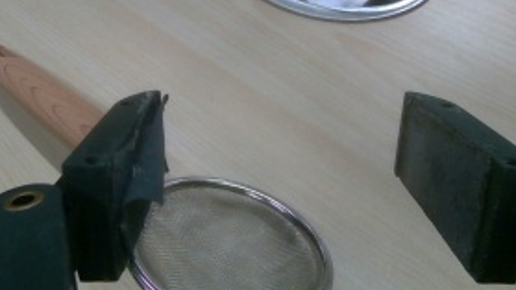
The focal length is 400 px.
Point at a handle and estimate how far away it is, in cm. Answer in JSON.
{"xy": [37, 91], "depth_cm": 17.5}
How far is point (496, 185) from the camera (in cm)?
6.9
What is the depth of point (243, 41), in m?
0.230
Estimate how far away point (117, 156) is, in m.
0.070
